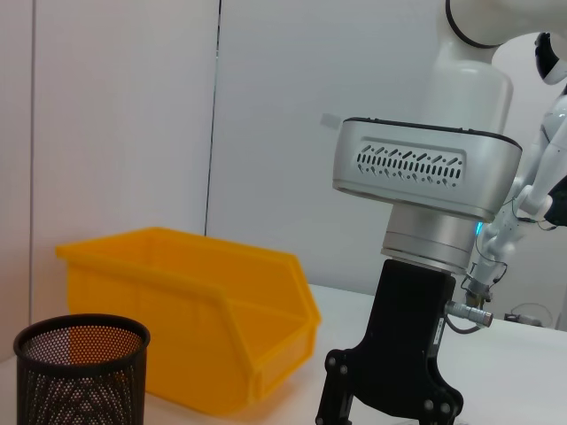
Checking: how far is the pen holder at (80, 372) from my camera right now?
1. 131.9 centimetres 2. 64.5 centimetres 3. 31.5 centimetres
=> 3. 31.5 centimetres
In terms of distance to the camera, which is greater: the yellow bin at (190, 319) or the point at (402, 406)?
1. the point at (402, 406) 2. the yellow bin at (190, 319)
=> 2. the yellow bin at (190, 319)
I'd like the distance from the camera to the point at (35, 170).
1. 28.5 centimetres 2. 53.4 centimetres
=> 2. 53.4 centimetres
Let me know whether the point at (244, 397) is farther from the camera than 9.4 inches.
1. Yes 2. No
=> 1. Yes
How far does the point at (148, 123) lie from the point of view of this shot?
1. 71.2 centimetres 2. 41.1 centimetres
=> 1. 71.2 centimetres
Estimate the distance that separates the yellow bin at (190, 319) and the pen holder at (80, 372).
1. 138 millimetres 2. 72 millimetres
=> 1. 138 millimetres
